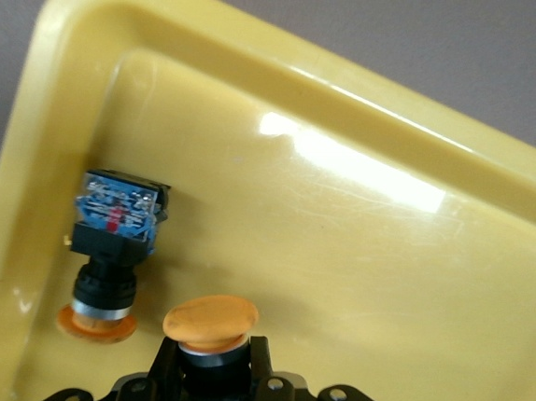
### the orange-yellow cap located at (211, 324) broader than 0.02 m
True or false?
true

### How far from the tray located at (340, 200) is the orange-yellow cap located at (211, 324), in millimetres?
90 mm

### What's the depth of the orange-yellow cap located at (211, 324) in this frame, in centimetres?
14 cm

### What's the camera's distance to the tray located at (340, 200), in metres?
0.18 m

